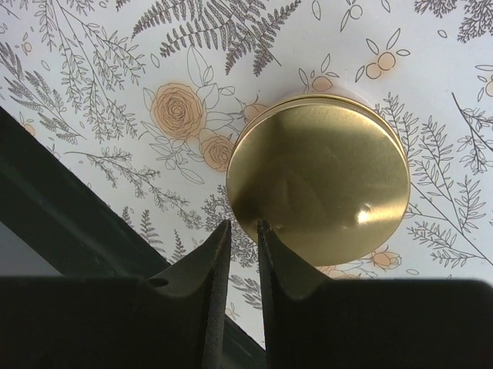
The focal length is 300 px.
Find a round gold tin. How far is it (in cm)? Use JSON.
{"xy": [319, 169], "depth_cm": 12.9}
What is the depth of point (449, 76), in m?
0.163
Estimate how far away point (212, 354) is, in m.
0.072
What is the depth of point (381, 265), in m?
0.224
